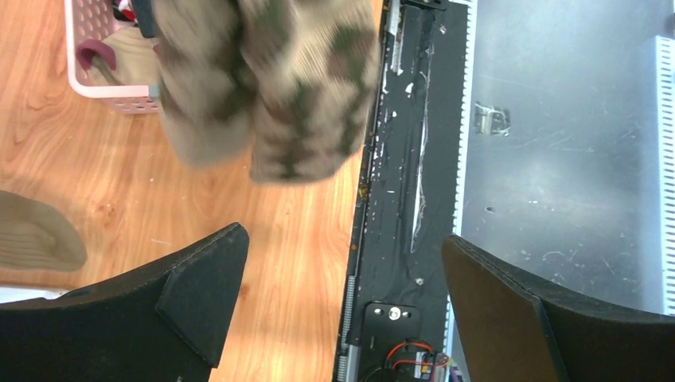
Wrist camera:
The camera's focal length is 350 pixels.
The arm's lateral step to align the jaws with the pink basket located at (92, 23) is 259mm left.
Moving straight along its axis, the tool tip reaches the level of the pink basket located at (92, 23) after 268mm.
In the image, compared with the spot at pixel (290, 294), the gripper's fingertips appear higher.
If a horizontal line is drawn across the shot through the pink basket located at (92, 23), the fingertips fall below it.
